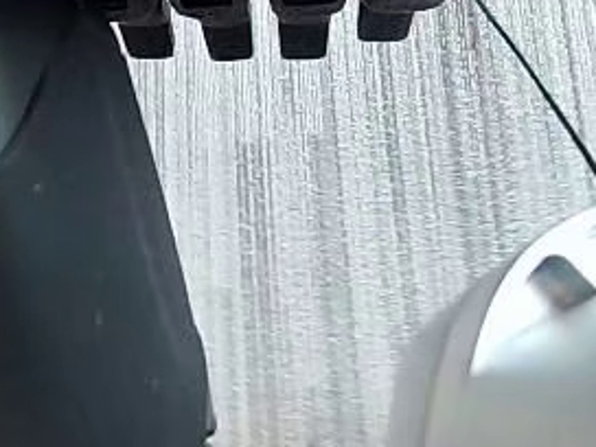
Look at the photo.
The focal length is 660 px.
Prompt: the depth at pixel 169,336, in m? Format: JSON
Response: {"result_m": 0.072}

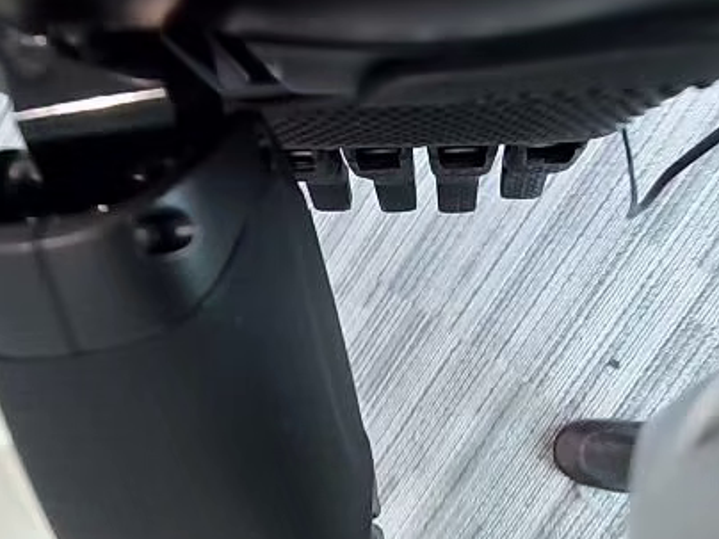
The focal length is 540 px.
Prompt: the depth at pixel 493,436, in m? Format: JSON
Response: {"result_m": 0.555}

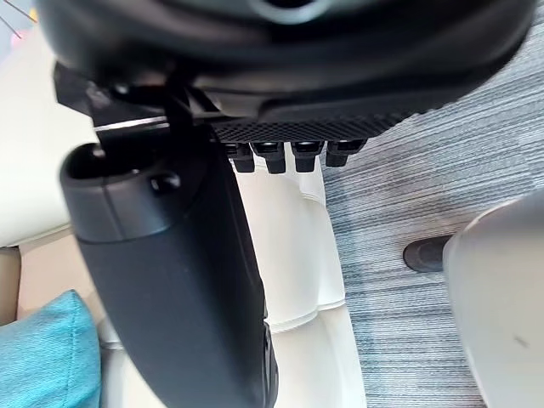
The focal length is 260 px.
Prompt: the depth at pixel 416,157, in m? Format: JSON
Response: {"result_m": 0.564}

